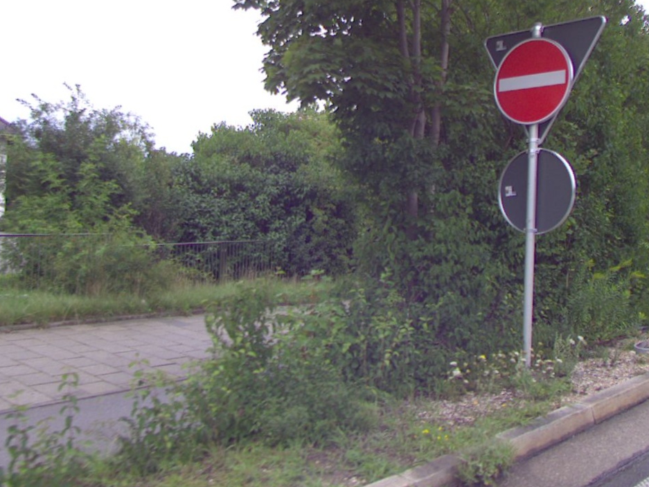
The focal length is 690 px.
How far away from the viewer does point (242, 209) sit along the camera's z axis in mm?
15566

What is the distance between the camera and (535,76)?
6.18 meters

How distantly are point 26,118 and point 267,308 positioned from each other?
564 centimetres

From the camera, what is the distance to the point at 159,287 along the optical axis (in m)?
12.0

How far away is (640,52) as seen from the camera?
10.5m

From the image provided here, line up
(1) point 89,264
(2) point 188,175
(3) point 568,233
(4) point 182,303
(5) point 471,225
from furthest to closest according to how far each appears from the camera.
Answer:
(2) point 188,175
(4) point 182,303
(1) point 89,264
(3) point 568,233
(5) point 471,225

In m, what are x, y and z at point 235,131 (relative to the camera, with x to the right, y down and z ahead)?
(-2.23, -2.66, 16.87)

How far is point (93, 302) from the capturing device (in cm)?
957

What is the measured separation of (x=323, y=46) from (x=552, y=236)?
405 centimetres

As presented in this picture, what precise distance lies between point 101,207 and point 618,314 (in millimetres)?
8120

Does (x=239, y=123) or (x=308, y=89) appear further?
(x=239, y=123)

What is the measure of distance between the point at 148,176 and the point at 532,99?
360 inches

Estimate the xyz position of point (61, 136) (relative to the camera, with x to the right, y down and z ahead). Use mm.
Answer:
(-4789, -1878, 12171)

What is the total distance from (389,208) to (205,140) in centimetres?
1102

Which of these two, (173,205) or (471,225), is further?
(173,205)

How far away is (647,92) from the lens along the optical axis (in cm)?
1090

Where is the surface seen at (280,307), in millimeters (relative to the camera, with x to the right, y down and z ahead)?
(-809, 1106, 12549)

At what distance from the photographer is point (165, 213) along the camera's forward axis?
13.6 metres

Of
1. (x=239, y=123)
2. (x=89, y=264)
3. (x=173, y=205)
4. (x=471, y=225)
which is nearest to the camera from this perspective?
(x=471, y=225)

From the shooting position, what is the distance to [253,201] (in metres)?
15.8

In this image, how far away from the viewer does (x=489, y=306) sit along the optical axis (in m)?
7.76

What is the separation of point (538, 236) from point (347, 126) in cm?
277

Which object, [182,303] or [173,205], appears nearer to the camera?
[182,303]
